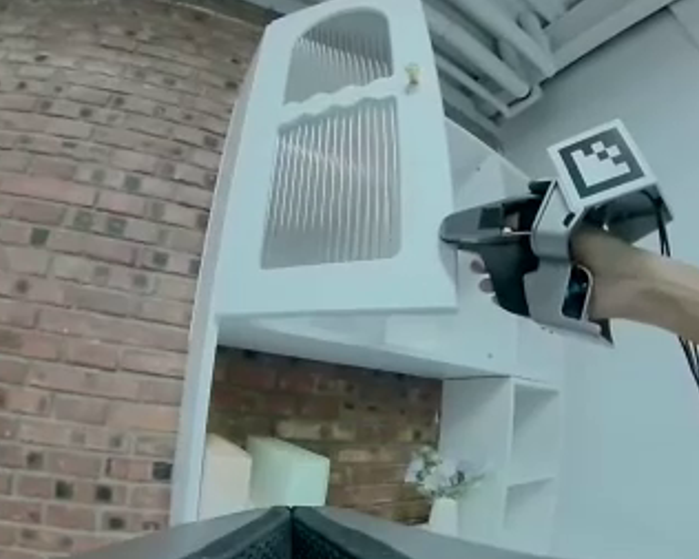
How far off is point [266, 93] from whoever took this picture? [centimetres] Digits only. Answer: 55.8
Can you measure point [184, 217] to point [153, 465]? [centimetres] Digits only. Answer: 57.4
Need the closer of point [562, 204] and point [3, 268] to the camera. Answer: point [562, 204]
How far off is point [155, 82] from whoever took this picture? [centimetres] Digits only. Answer: 79.8
Of point [184, 217] and point [153, 465], which is a longer way from the camera? Answer: point [184, 217]
